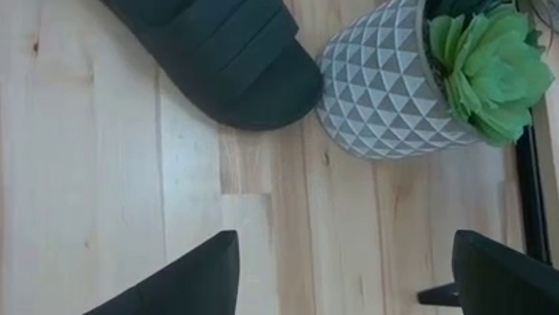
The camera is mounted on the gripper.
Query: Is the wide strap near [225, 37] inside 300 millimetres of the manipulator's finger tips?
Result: Yes.
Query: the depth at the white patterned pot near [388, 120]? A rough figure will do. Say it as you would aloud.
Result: Three hundred thirty-eight millimetres.
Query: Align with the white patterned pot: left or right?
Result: Right.
